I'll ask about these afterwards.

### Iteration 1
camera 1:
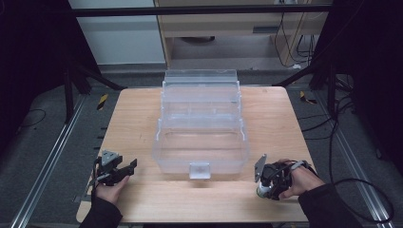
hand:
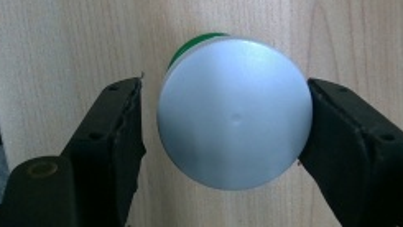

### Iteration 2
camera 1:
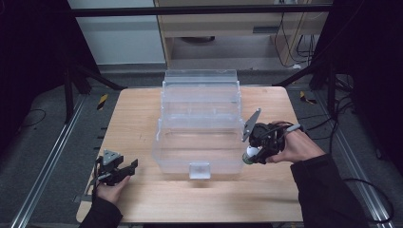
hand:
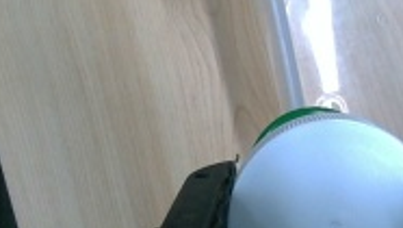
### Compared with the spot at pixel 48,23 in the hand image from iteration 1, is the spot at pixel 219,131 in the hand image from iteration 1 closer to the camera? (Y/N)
Y

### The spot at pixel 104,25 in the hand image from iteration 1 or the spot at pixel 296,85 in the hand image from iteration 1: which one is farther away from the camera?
The spot at pixel 104,25 in the hand image from iteration 1, by depth.

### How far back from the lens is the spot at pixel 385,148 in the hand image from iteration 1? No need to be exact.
The camera is 7cm from the spot at pixel 385,148 in the hand image from iteration 1.

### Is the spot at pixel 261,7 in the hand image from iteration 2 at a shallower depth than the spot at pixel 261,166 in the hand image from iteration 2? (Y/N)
N

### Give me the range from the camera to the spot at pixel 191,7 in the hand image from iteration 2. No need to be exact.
28cm or so.

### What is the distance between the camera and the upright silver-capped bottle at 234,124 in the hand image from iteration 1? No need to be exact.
Around 8cm.

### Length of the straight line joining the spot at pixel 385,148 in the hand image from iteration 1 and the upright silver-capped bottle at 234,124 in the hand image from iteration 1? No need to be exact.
The distance is about 3cm.

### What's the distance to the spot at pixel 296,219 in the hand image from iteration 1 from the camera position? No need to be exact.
Roughly 16cm.

